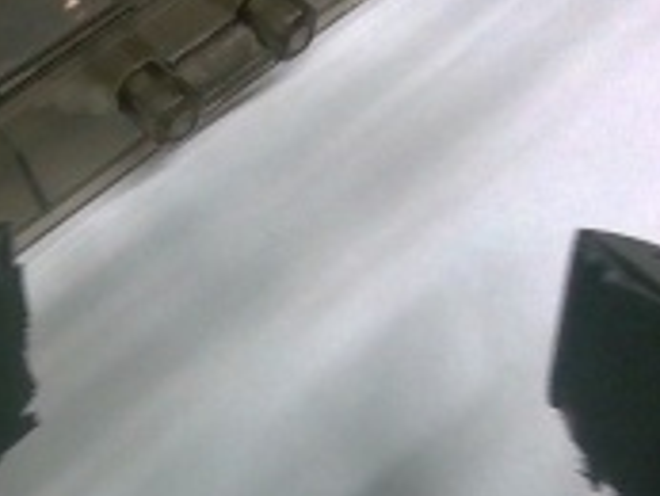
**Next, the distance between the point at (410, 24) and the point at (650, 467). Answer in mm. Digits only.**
102

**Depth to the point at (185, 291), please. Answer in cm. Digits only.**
13.7

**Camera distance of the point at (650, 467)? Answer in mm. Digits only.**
86

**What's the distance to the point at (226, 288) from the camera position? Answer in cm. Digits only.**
13.8

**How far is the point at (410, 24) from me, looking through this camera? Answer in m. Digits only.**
0.163

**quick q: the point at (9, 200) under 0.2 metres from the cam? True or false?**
True

